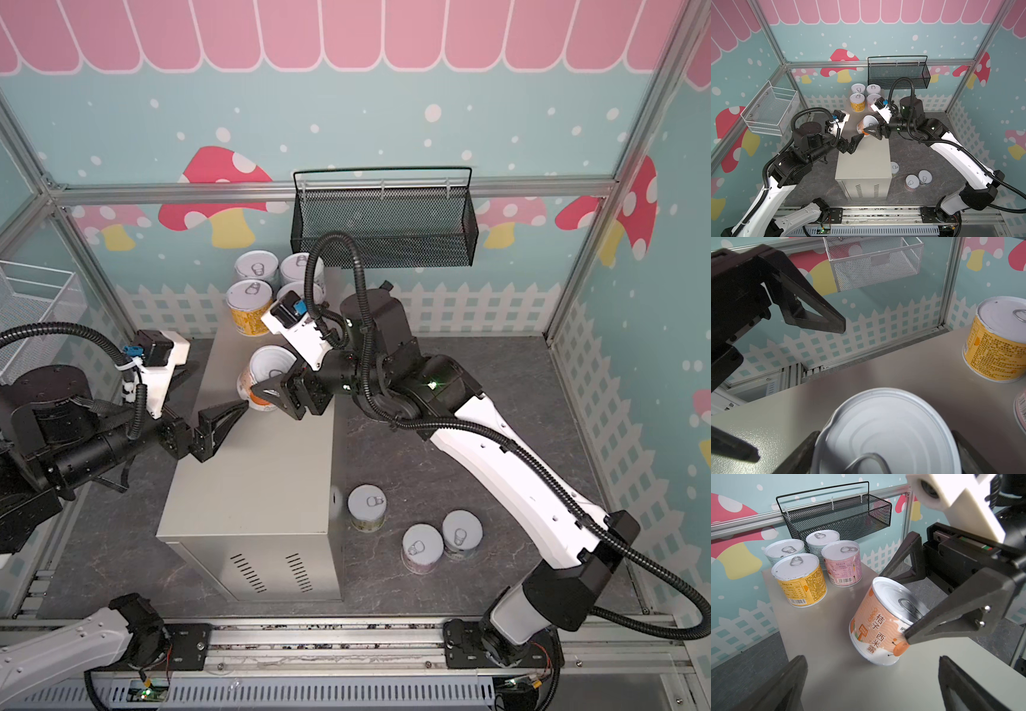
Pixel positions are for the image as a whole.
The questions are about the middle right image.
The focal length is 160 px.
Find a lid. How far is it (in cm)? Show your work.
Location: (888, 444)
Edges: (815, 444), (955, 444)
Size in the image = 955 - 815 = 140 px
Real size ~ 7.1 cm
Depth = focal length * real size / size in the image = 160 * 7.1 / 140 = 8.1 cm
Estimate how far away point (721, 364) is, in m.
0.127
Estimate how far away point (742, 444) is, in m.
0.082
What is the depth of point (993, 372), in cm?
18.1
